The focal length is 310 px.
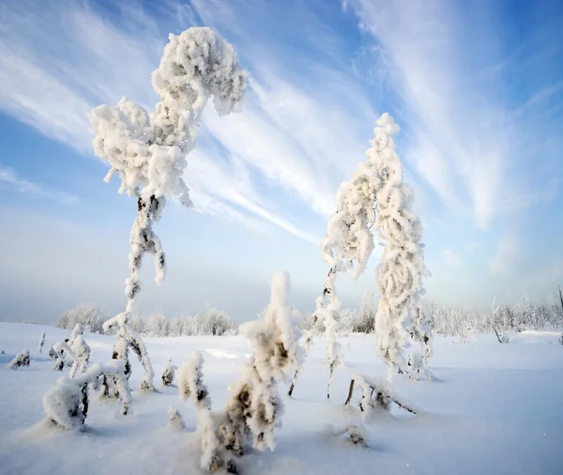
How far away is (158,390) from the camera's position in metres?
7.14

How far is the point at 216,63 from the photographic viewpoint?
24.1 feet

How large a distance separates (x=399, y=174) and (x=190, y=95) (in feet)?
17.5

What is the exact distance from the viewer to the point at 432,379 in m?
9.47

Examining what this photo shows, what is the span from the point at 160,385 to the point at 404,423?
601cm

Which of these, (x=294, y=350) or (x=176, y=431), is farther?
(x=176, y=431)

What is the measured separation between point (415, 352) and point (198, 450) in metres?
8.90

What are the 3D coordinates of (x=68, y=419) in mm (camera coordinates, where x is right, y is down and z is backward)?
(-2199, 1879, -3176)

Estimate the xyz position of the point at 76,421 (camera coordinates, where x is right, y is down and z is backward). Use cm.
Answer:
(-218, 195, -327)

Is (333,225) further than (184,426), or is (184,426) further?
(333,225)

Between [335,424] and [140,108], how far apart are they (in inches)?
292

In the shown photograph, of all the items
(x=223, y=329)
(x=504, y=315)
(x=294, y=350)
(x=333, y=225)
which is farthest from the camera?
(x=504, y=315)

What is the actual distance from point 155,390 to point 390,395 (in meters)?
5.12

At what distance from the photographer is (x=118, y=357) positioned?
20.2ft

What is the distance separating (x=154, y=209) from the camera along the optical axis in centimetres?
704

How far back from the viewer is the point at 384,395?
507 cm

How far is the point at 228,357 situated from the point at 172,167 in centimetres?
1495

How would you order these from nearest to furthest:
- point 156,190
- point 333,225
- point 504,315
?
point 156,190 < point 333,225 < point 504,315

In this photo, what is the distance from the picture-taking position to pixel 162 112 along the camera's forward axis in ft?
23.8

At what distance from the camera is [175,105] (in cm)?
712

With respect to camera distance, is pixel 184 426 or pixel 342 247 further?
pixel 342 247

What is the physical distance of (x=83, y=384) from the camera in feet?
11.4

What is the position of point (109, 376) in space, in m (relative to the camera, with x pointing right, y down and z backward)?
(-2.37, 1.92, -4.22)
